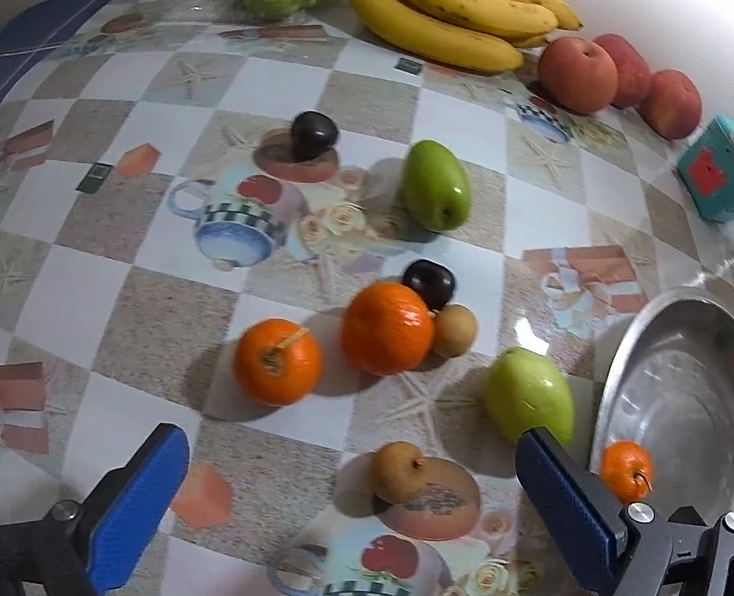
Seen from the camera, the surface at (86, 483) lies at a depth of 14.0 centimetres.
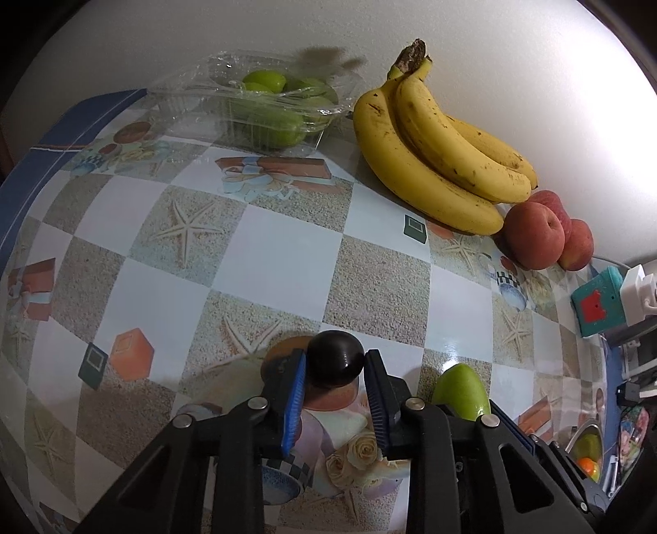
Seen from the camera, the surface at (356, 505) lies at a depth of 10.3 centimetres.
